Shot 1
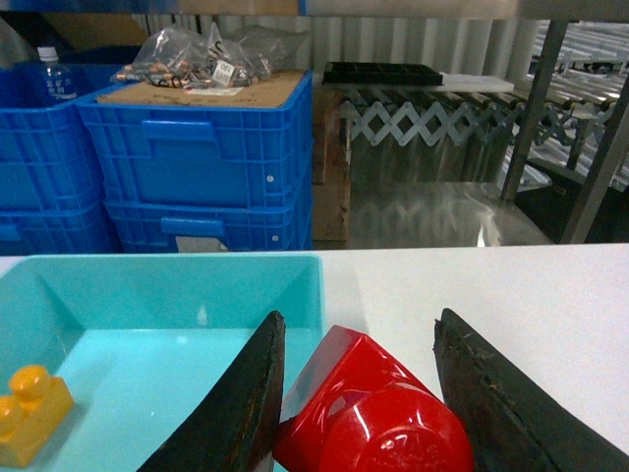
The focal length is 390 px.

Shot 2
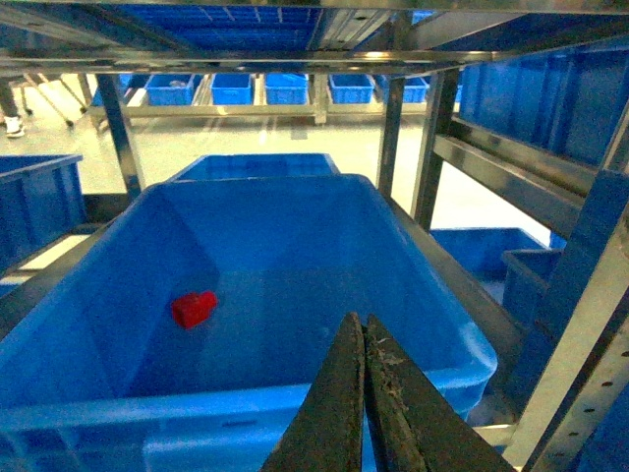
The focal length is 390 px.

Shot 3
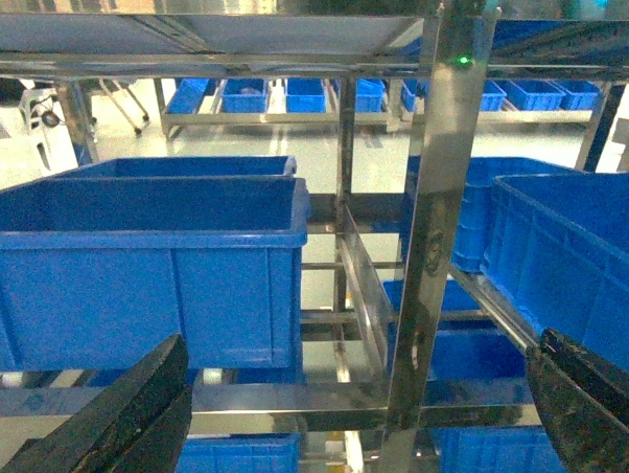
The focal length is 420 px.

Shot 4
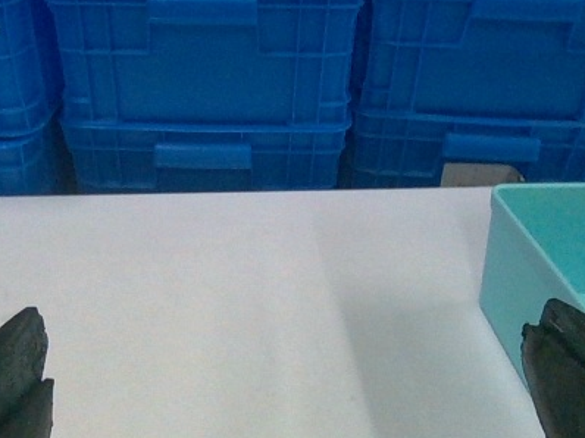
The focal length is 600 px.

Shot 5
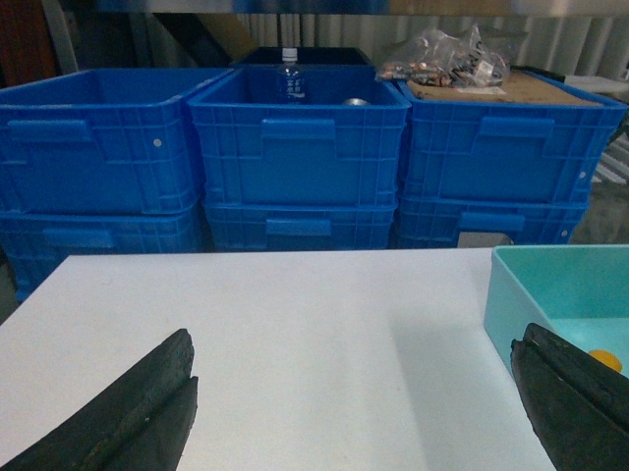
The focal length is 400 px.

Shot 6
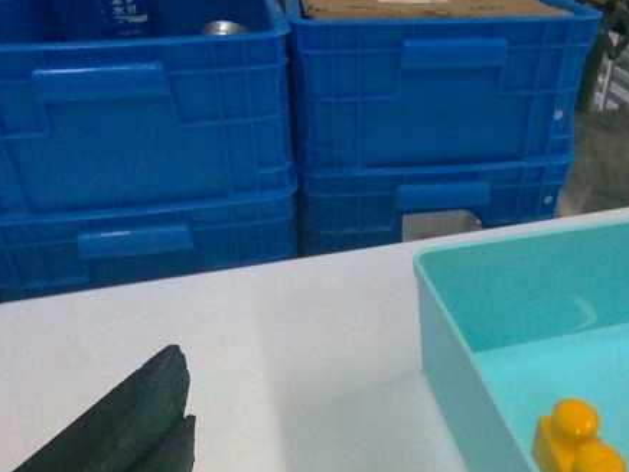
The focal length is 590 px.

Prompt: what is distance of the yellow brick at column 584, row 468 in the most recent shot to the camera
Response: Roughly 28.7 cm.

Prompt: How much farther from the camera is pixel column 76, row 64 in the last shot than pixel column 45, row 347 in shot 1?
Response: 6.9 cm.

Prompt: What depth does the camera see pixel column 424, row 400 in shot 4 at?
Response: Roughly 40.4 cm.

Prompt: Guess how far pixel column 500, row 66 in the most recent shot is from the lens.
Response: Roughly 57.6 cm.

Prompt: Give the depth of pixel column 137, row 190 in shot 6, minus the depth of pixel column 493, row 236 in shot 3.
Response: -10.5 cm.

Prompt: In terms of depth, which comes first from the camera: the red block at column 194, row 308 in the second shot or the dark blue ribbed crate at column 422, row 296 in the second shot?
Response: The dark blue ribbed crate.

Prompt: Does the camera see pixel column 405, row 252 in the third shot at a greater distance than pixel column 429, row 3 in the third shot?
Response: Yes.

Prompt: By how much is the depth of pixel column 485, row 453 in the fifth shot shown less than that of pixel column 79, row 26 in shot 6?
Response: 52.4 cm.

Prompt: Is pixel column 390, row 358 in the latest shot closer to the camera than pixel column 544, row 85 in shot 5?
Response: Yes.

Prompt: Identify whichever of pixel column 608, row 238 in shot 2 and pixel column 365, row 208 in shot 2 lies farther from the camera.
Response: Pixel column 365, row 208 in shot 2.

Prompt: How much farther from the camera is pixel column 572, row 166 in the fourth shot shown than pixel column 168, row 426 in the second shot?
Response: 49.0 cm.

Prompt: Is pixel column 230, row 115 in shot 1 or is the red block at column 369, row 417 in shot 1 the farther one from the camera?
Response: Pixel column 230, row 115 in shot 1.

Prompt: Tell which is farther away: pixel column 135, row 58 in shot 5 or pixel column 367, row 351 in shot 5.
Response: Pixel column 135, row 58 in shot 5.

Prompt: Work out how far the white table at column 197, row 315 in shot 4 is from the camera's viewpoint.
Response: Roughly 45.8 cm.

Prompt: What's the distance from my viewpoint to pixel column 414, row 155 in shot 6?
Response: Roughly 62.5 cm.

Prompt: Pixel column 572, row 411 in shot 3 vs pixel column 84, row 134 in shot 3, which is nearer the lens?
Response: Pixel column 572, row 411 in shot 3.

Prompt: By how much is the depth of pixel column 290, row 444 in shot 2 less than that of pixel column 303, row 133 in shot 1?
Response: 69.7 cm.

